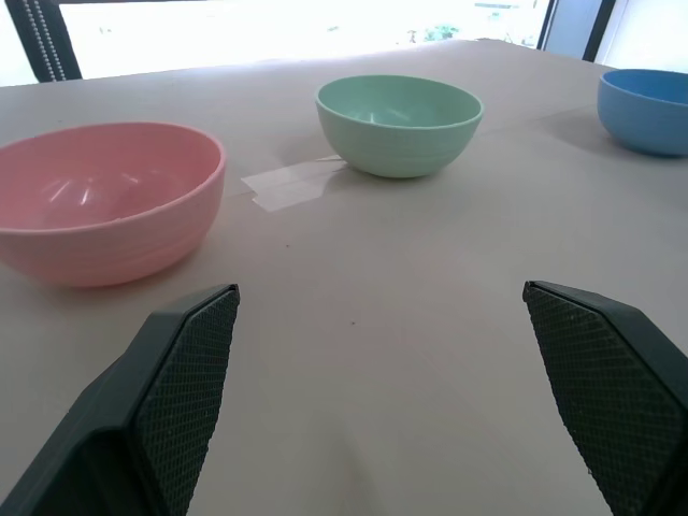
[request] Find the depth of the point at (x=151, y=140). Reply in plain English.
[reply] 27.6 centimeters or so.
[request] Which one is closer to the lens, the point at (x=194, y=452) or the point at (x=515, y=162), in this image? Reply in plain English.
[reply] The closer one is the point at (x=194, y=452).
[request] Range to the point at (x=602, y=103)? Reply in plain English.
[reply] Roughly 40.9 centimeters.
